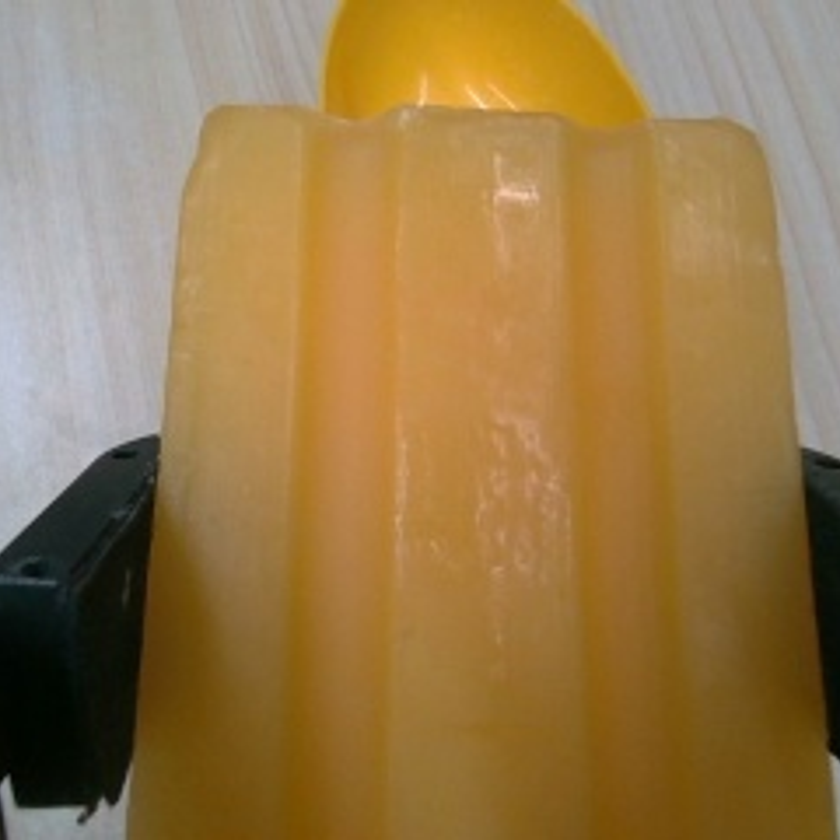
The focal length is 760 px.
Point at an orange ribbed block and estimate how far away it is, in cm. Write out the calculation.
Position in the image: (484, 635)
Edges: (162, 474), (799, 474)
Apparent span = 799 - 162 = 637 px
True span ≈ 6.8 cm
Distance from the camera = focal length * true span / apparent span = 760 * 6.8 / 637 = 8.1 cm
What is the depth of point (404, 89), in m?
0.180
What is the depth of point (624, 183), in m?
0.086
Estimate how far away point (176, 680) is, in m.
0.076
